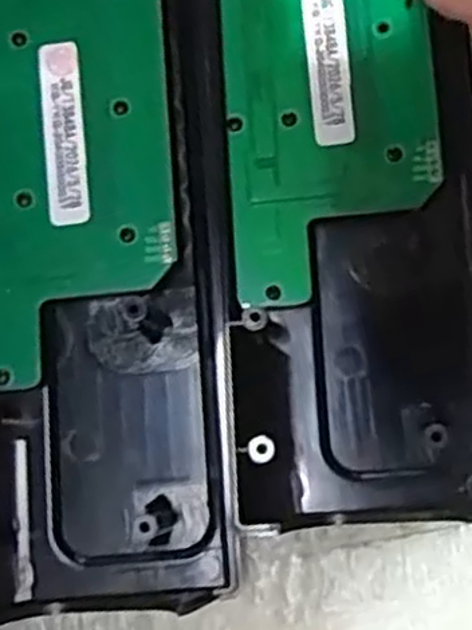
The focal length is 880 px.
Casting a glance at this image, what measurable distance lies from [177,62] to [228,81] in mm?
16

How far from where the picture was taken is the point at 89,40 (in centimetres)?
23.7

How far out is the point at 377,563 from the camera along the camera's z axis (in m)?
0.219

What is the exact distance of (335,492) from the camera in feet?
0.718

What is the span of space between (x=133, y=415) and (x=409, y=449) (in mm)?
71

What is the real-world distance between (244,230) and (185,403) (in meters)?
0.047

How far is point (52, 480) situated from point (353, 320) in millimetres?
86

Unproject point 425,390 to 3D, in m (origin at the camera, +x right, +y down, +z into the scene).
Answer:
(0.048, 0.019, 0.221)

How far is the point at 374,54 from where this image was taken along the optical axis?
22.5cm

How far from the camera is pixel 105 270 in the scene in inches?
8.99

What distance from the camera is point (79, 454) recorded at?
0.229m

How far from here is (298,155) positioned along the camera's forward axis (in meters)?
0.225

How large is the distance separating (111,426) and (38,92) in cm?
9.0

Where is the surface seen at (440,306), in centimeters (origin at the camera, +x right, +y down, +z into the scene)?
(5.3, -0.2, 22.3)

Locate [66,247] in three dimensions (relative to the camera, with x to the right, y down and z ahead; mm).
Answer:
(-43, -17, 229)

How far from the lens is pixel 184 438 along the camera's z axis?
0.228m

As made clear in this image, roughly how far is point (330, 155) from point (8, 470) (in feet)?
0.375

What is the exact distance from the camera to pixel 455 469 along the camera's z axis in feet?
0.709
